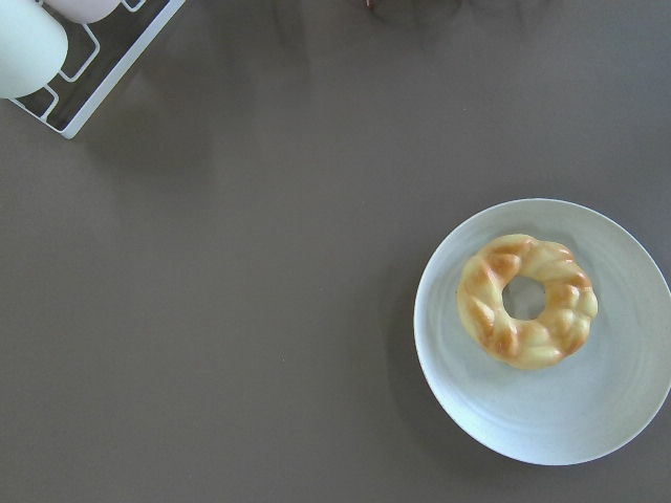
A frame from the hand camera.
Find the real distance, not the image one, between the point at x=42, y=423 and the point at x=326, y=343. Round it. 0.23m.
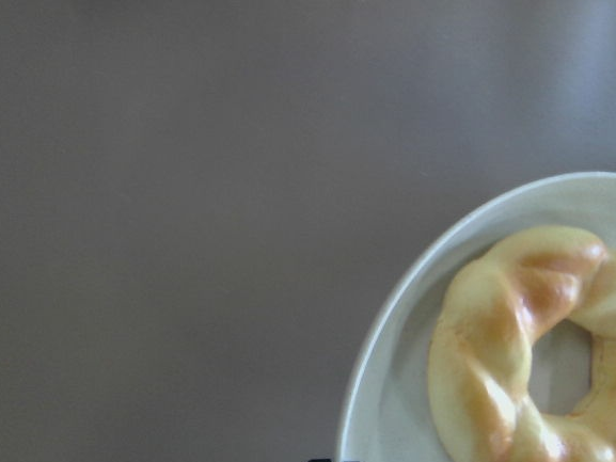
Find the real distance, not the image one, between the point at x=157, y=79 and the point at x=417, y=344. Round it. 0.17m.
